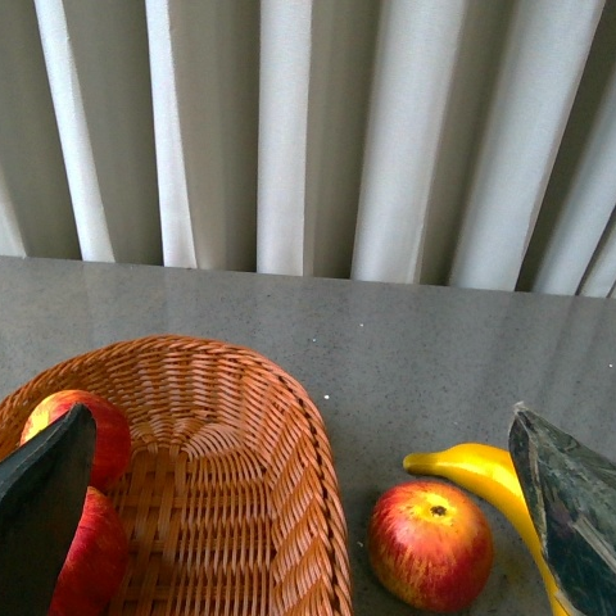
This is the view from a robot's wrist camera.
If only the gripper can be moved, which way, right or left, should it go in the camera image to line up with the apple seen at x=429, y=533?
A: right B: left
A: right
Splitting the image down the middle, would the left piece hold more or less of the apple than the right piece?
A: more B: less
B: less
